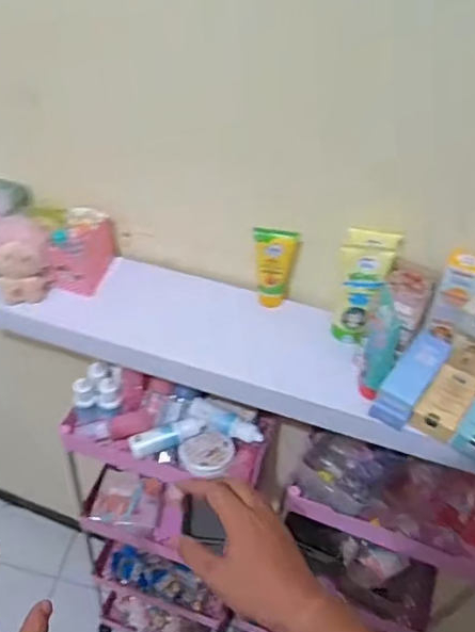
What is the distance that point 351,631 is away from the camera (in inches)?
18.62

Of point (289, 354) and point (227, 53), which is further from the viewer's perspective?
point (227, 53)

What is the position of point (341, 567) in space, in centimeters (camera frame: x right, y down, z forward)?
(17.5, 43.7, 101.2)

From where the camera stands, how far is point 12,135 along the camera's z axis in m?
1.084

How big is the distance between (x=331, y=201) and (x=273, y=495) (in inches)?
19.58

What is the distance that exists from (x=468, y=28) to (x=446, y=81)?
0.062 metres

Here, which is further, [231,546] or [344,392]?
[344,392]

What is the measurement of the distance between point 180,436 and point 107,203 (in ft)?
1.638

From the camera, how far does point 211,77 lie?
1062 millimetres

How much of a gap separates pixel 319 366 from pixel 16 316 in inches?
16.45

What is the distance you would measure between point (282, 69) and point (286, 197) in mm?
190

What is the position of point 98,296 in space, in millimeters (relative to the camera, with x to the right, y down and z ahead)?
(-192, -18, 844)

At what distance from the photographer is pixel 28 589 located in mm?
1462

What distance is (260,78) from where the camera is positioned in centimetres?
104.0

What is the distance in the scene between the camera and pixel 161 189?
1.136m

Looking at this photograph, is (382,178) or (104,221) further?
(382,178)

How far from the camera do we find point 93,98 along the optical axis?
1086mm

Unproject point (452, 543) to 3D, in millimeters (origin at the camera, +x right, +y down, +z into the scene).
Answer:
(285, 311, 811)

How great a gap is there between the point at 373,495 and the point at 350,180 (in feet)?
1.617

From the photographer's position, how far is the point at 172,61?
1064mm

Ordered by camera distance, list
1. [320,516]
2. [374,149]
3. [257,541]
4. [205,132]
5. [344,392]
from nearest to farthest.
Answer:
[257,541], [344,392], [320,516], [374,149], [205,132]

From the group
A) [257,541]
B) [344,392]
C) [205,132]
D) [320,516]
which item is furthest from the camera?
[205,132]

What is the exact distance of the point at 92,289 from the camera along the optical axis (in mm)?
839
